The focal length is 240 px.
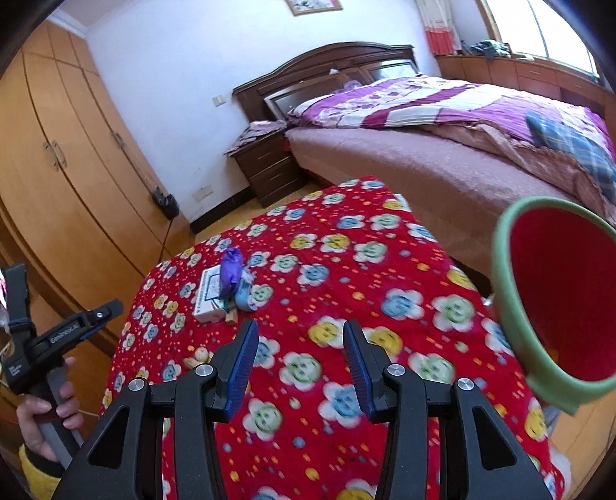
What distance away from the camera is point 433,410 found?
0.062m

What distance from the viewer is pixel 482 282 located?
0.560 m

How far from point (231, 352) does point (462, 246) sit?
2.363 feet

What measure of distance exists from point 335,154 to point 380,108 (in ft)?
1.487

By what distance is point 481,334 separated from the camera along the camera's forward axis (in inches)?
5.85

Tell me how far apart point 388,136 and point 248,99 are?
4.574ft

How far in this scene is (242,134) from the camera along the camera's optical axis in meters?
1.720

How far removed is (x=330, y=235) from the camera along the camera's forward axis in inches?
12.80

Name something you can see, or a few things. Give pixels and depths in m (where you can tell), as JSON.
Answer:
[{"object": "bin", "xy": [512, 292]}, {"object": "box", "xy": [210, 292], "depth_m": 0.312}]

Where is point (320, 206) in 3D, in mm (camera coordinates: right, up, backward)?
(30, 96, -397)

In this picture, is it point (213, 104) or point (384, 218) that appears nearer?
point (384, 218)

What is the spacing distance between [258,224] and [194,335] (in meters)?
0.234

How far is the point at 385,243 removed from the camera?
0.271 m

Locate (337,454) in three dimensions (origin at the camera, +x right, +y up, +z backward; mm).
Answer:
(25, -144, -134)

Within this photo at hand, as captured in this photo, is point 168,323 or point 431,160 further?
point 431,160

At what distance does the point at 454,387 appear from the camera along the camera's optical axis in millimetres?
64

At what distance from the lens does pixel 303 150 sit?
4.687 feet

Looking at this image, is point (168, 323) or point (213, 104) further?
point (213, 104)
